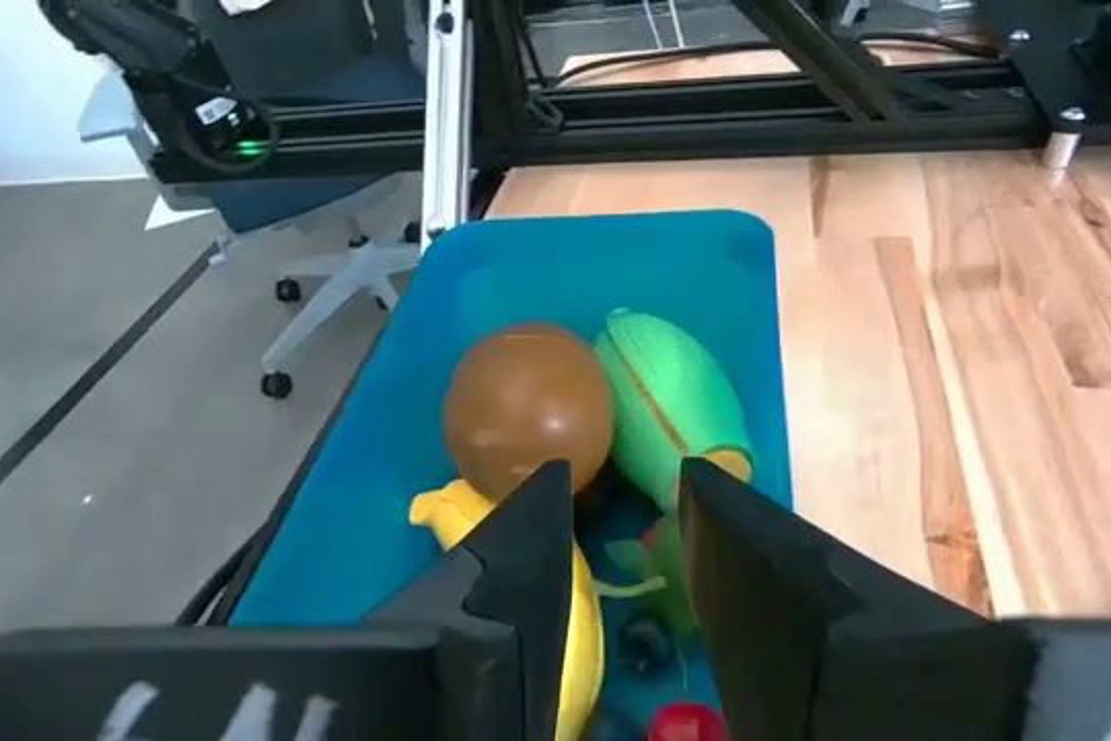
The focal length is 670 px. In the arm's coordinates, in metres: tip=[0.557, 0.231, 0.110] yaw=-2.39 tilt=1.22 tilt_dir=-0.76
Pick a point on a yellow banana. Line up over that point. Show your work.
Yellow banana: pixel (451, 511)
Spot straight below the gripper: (669, 716)
Offset right in the image ~ -0.061 m
Offset up in the image ~ 0.059 m
Image right, in the arm's axes = (cos(yaw), sin(yaw)) = (cos(-2.39), sin(-2.39)) = (-0.731, -0.683)
Image up, in the arm's axes = (-sin(yaw), cos(yaw)) = (0.683, -0.731)
Move = offset right * image right + offset up * image up = -0.061 * (-0.731, -0.683) + 0.059 * (0.683, -0.731) = (0.085, -0.001) m
Goal = tip + move = (0.557, 0.231) + (0.085, -0.001) = (0.642, 0.230) m
Distance to move = sqrt(0.085**2 + (-0.001)**2) = 0.085 m
Lined up before the move (within 0.02 m)? 0.085 >= 0.02, so no
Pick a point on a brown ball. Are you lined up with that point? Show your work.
Brown ball: pixel (531, 404)
Spot straight below the gripper: (669, 716)
Offset right in the image ~ -0.028 m
Offset up in the image ~ 0.065 m
Image right, in the arm's axes = (cos(yaw), sin(yaw)) = (cos(-2.39), sin(-2.39)) = (-0.731, -0.683)
Image up, in the arm's axes = (-sin(yaw), cos(yaw)) = (0.683, -0.731)
Move = offset right * image right + offset up * image up = -0.028 * (-0.731, -0.683) + 0.065 * (0.683, -0.731) = (0.065, -0.028) m
Goal = tip + move = (0.557, 0.231) + (0.065, -0.028) = (0.622, 0.203) m
Distance to move = sqrt(0.065**2 + (-0.028)**2) = 0.071 m
Lined up (within 0.02 m)? 0.071 >= 0.02, so no
